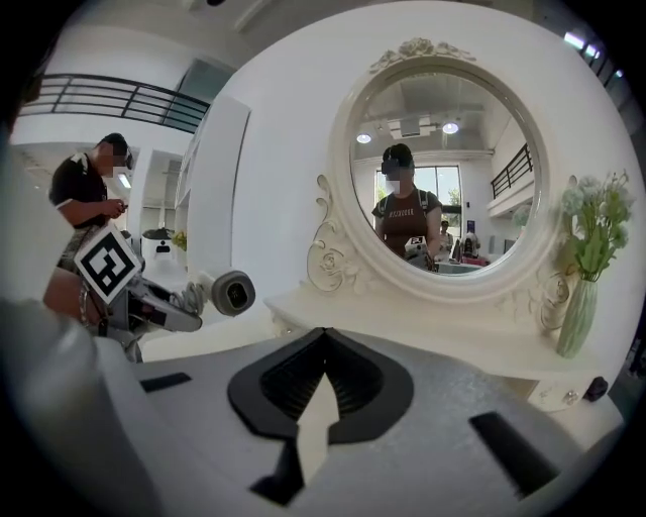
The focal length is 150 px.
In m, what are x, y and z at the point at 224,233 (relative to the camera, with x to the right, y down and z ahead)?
(-0.580, -0.115, 0.778)

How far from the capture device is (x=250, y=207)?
68.9cm

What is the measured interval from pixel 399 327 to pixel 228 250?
91.6 cm

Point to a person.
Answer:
(86, 197)

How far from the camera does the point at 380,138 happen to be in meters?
0.328

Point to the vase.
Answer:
(578, 312)

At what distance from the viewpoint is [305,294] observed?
409mm

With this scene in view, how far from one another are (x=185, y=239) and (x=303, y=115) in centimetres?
97.7

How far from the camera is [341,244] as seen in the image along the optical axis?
362 millimetres

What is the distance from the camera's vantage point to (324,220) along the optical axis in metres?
0.390

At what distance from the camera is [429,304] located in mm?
254

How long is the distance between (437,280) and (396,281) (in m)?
0.079

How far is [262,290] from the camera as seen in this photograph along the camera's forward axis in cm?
64.4

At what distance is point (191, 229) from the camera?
24.37 inches

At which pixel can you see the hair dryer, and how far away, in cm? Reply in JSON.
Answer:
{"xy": [230, 294], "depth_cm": 20.6}

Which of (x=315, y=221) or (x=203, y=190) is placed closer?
(x=315, y=221)

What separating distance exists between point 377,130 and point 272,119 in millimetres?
612

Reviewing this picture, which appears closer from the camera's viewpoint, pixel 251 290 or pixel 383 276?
pixel 251 290

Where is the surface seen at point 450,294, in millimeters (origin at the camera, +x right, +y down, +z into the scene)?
(230, 75, 228)
